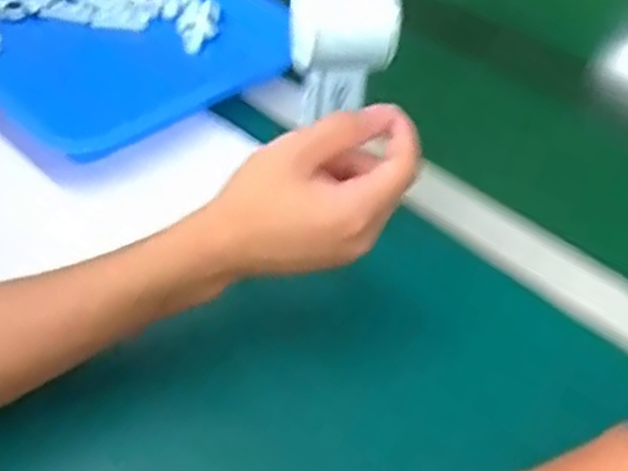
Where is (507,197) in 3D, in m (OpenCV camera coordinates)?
(0.228, -0.046, 0.998)

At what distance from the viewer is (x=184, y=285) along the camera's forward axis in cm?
42.9

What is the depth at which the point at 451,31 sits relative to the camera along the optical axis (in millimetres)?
924

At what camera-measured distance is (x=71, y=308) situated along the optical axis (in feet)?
1.322

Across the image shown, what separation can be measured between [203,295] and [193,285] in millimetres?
11

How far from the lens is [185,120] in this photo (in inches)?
25.67

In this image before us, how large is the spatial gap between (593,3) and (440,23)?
182 millimetres

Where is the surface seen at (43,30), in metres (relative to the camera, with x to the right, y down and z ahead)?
(-0.250, -0.190, 0.746)

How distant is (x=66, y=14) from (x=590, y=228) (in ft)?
2.094

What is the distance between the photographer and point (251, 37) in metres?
0.773

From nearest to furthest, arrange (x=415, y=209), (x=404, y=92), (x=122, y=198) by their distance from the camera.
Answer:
(x=415, y=209) → (x=122, y=198) → (x=404, y=92)

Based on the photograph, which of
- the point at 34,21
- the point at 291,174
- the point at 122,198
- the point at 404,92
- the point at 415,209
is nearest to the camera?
the point at 291,174

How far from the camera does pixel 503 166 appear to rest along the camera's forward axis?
0.991 metres

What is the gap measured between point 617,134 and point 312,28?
1.937 feet

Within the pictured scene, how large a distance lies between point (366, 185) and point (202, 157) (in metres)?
0.272

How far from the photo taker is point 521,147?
0.990m

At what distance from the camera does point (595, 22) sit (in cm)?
95.6

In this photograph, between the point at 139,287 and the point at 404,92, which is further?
the point at 404,92

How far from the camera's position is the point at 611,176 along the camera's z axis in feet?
3.252

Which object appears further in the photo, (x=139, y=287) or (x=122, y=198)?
(x=122, y=198)

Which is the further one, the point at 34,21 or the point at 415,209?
the point at 34,21

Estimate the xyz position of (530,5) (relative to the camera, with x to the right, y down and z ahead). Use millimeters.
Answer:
(246, -263, 956)

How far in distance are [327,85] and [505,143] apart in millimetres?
493
